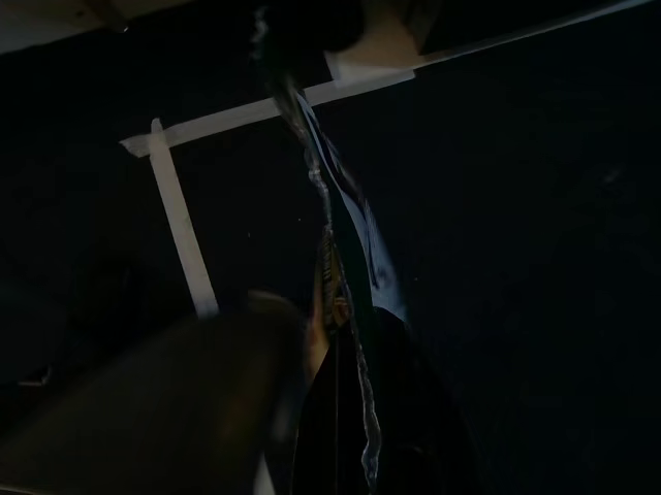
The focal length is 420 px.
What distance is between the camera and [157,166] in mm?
667

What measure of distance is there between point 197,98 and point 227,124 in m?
0.07

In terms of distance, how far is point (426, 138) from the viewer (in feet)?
2.22

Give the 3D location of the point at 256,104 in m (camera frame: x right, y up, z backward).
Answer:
(-0.119, 0.222, -0.673)

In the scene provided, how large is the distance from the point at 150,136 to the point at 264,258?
10.60 inches

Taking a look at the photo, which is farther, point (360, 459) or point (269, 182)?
point (269, 182)

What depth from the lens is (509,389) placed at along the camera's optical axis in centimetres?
64.8

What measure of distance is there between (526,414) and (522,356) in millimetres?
89

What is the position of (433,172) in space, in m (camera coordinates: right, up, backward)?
(0.165, 0.112, -0.671)

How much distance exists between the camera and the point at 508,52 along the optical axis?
0.69m

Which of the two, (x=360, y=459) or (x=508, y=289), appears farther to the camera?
(x=508, y=289)

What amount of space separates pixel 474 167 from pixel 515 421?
40.4 cm

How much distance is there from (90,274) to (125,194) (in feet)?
0.46

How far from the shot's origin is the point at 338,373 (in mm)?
78

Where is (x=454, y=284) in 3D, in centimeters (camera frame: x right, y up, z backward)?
(19.6, -6.6, -65.7)

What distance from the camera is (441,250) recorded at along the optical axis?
2.175ft

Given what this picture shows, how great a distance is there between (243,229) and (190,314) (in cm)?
15.7

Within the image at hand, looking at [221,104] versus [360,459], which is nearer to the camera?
[360,459]

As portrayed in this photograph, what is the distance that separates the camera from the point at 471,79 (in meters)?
0.69

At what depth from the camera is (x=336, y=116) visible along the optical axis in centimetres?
67.4

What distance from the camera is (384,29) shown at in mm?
686
